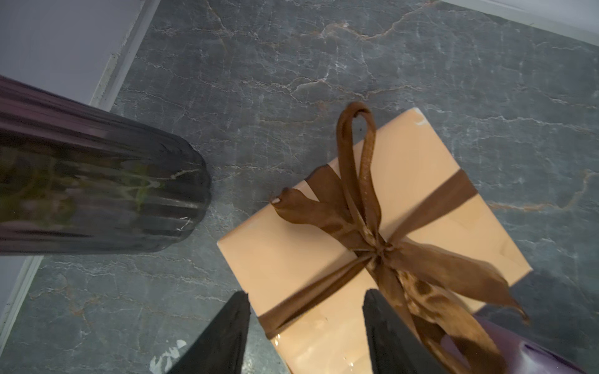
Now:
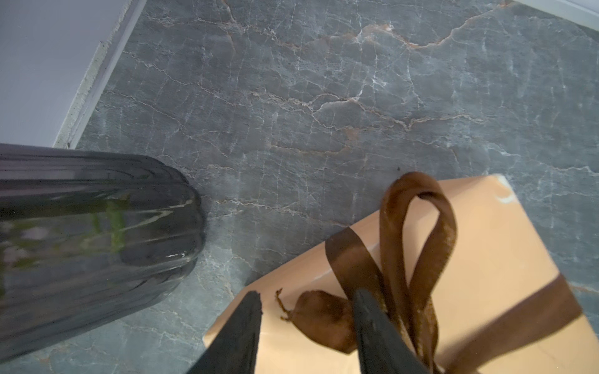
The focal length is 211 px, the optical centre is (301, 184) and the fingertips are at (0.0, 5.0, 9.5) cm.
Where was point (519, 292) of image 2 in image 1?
[434, 183]
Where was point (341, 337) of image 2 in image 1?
[316, 218]
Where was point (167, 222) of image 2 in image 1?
[181, 181]
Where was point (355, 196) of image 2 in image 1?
[328, 153]
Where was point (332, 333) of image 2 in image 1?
[308, 220]
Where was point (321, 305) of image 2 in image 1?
[299, 203]
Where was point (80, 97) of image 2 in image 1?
[95, 100]
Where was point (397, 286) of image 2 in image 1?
[350, 183]
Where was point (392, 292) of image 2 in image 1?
[346, 187]
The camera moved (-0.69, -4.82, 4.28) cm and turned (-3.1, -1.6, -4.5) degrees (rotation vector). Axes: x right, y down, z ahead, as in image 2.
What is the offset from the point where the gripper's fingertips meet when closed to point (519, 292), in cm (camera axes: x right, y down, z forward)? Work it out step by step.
Match in image 1: (434, 183)
Lens distortion: small
With the camera's turn undone = (434, 183) rotated by (3.1, 1.6, 4.5) degrees = (443, 182)
Disparity in y = 182 − 292 = -110 px
Pixels from centre = 182 − 184 = -2 px
Depth = (focal length × move down − pixels from centre × move ahead) / disparity = (211 × (-4.82) − (-2) × 4.28) / (-110) = (-1017.02 − (-8.56)) / (-110) = -1008.46 / (-110) = 9.2 cm
Right of the camera ≈ 9.5 cm
Down from the camera ≈ 4.4 cm
From the fingertips = (right, down, depth) − fingertips = (9.5, 4.4, 9.2) − (0.0, 5.0, 9.5) = (9.5, -0.6, -0.3) cm
Between the fingers? no
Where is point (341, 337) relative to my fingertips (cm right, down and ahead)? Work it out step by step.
Match in image 1: (316, 218)
Lens distortion: small
With the camera's turn undone = (316, 218) rotated by (3.1, 1.6, 4.5) degrees = (320, 208)
Disparity in y = 208 − 337 = -129 px
Pixels from centre = 208 − 184 = 24 px
Depth = (focal length × move down − pixels from centre × move ahead) / disparity = (211 × (-4.82) − 24 × 4.28) / (-129) = (-1017.02 − 102.72) / (-129) = -1119.74 / (-129) = 8.7 cm
Right of the camera ≈ 1.6 cm
Down from the camera ≈ 5.9 cm
From the fingertips = (right, down, depth) − fingertips = (1.6, 5.9, 8.7) − (0.0, 5.0, 9.5) = (1.6, 0.9, -0.8) cm
Between the fingers? yes
